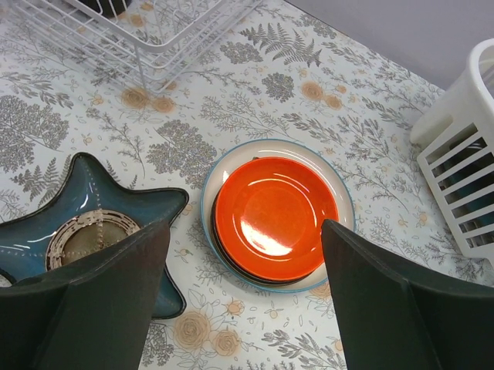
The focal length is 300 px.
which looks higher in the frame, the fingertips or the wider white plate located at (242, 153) The wider white plate located at (242, 153)
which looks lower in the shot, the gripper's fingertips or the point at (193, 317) The point at (193, 317)
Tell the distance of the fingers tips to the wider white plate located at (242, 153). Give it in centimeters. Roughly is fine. About 27 centimeters
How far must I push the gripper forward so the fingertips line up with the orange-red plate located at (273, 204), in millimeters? About 148 millimeters
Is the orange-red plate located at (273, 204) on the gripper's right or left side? Right
